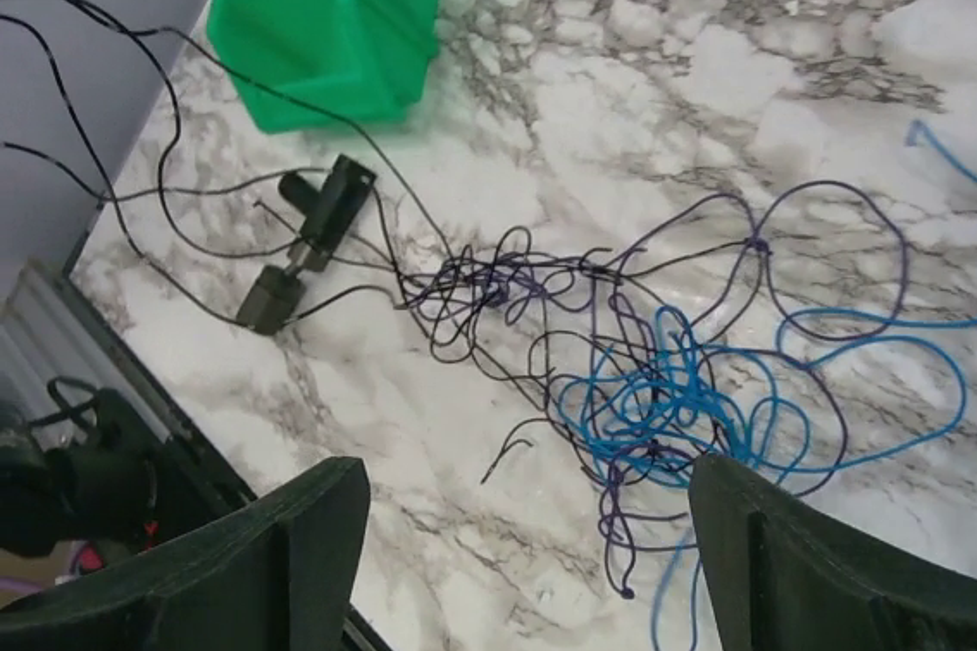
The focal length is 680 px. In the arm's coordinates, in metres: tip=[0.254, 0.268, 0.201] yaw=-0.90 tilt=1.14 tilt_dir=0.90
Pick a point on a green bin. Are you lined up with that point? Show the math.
Green bin: at (300, 14)
Where the gripper would land if lowered vertically: (721, 495)
Offset right in the image: about -0.255 m
Offset up in the image: about 0.330 m
Image right, in the arm's axes = (cos(yaw), sin(yaw)) = (cos(-0.90), sin(-0.90)) = (0.622, -0.783)
Image up, in the arm's axes = (-sin(yaw), cos(yaw)) = (0.783, 0.622)
Move = offset right * image right + offset up * image up = -0.255 * (0.622, -0.783) + 0.330 * (0.783, 0.622) = (0.100, 0.405) m
Target = tip + move = (0.254, 0.268) + (0.100, 0.405) = (0.354, 0.673) m
Length of the move = sqrt(0.100^2 + 0.405^2) = 0.417 m
Lined up (within 0.02 m)? 0.417 >= 0.02, so no
